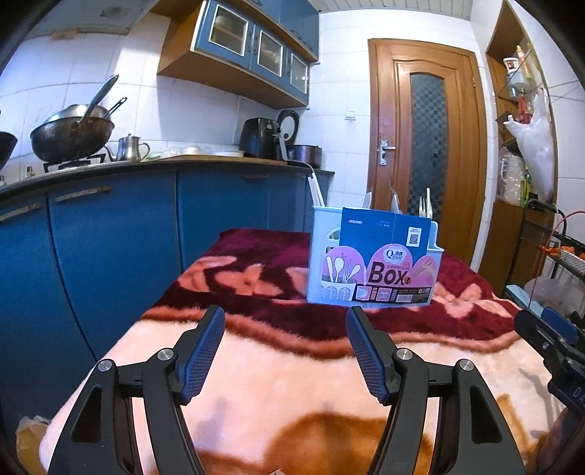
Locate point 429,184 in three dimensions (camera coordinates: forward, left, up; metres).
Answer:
(1.251, -0.946, 0.438)

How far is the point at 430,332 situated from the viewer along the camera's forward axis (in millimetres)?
210

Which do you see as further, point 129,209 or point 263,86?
point 263,86

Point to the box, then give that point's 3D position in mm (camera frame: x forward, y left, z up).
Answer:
(318,256), at (270, -37, -7)

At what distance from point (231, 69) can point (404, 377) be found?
1.284 m

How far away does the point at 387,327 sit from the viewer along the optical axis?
22.7cm

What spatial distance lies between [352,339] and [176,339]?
17.2cm

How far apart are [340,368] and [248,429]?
0.313 ft

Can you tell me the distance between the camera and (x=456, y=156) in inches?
43.02

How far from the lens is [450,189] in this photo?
1178 millimetres

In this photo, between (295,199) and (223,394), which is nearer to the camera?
(223,394)

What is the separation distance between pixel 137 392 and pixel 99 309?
575 mm

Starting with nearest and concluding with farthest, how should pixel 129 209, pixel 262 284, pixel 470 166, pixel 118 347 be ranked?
pixel 118 347, pixel 262 284, pixel 129 209, pixel 470 166

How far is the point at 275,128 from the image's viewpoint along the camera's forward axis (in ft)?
3.883

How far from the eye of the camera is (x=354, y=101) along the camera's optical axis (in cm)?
133.1

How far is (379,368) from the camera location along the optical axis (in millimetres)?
69

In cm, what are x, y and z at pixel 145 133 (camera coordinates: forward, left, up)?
(82.8, 68.9, 56.6)

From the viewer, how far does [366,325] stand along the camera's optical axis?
3.77 inches
